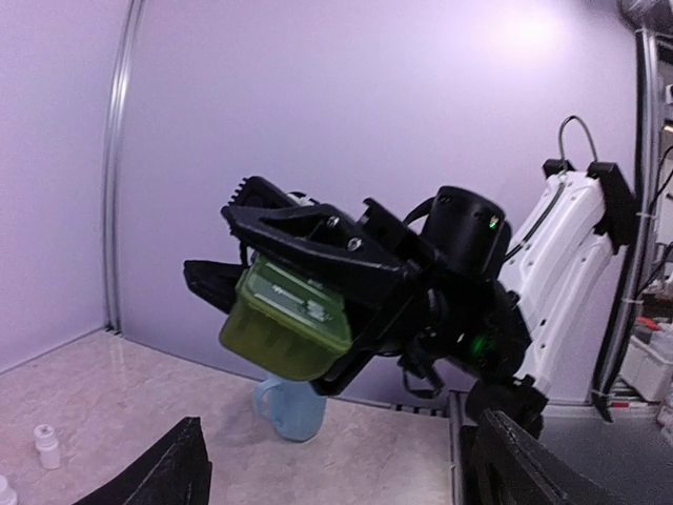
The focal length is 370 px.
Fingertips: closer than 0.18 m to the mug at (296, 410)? Nope.
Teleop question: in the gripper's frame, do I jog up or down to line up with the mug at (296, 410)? Down.
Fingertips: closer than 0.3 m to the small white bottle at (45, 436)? Nope.
